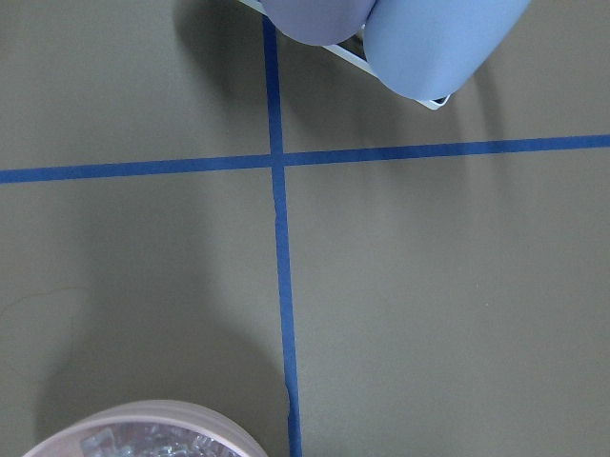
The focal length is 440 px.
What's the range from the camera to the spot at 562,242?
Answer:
0.364 meters
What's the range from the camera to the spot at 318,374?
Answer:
0.358 meters
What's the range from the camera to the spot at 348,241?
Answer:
0.355 meters
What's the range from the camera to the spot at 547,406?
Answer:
0.369 meters
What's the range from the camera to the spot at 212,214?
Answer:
0.349 meters
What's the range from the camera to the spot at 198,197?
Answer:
0.348 meters
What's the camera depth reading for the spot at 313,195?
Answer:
0.352 meters
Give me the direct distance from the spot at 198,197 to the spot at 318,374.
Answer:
0.172 meters
